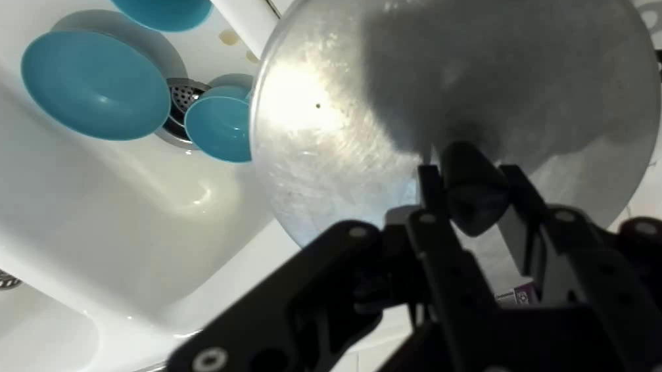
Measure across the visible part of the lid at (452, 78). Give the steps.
Real size ≈ 13.8 cm
Opposite edges: (253, 91), (658, 65)
Apparent size = √((658 - 253)² + (91 - 65)²) = 406 px
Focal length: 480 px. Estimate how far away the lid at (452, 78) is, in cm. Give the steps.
Depth = focal length × real size / apparent size = 480 × 13.8 / 406 = 16.3 cm
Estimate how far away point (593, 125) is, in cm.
17.3
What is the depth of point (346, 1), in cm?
14.9
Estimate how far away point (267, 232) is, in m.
0.604
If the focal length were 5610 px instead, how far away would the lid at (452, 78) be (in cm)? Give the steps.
Depth = focal length × real size / apparent size = 5610 × 13.8 / 406 = 190.7 cm
